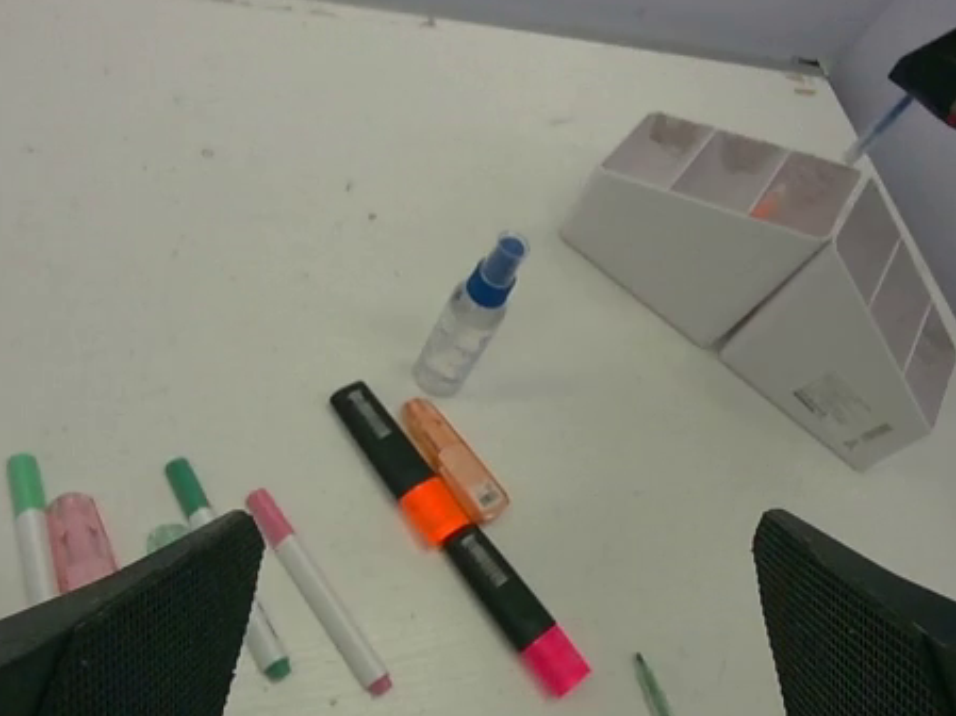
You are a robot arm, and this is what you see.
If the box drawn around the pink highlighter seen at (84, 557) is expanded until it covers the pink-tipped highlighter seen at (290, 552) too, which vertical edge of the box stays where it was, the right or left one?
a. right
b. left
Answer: b
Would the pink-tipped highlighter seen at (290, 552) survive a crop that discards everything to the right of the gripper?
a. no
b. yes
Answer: b
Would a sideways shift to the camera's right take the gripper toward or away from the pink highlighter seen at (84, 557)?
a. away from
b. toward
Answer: a
